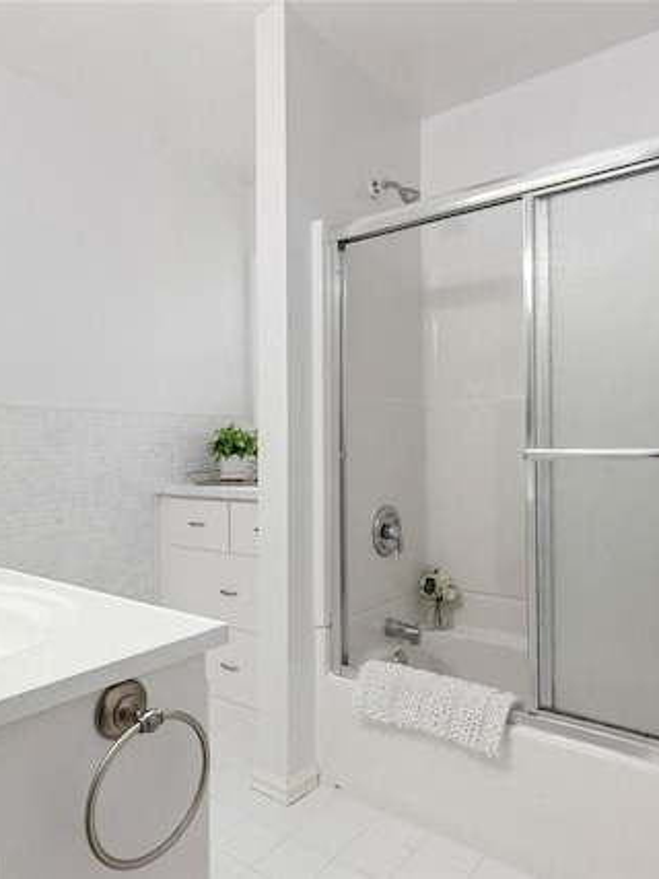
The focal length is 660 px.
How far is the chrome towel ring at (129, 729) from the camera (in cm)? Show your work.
Edges: (137, 681), (115, 870)
Actual size ≈ 21.9 cm
Size in the image = √((137 - 115)² + (870 - 681)²) = 190 px
Distance = focal length × actual size / size in the image = 660 × 21.9 / 190 = 76.1 cm
